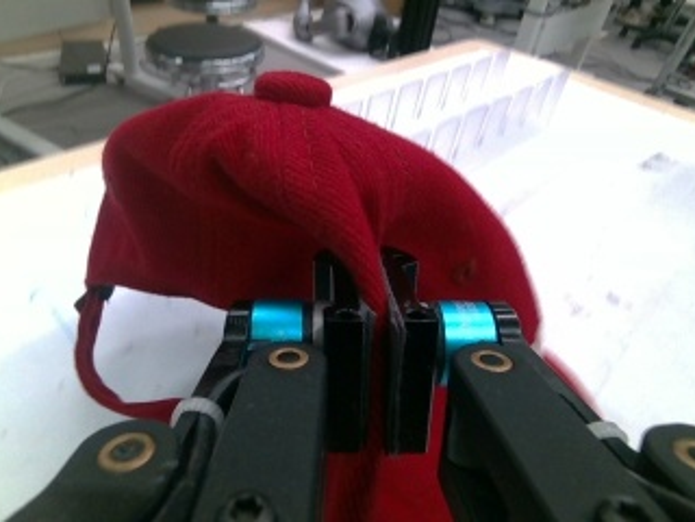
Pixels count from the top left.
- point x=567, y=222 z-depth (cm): 39.0
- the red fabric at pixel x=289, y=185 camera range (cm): 9.2
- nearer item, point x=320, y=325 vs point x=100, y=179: point x=320, y=325
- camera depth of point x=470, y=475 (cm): 7.3
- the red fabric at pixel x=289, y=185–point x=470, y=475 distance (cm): 5.9
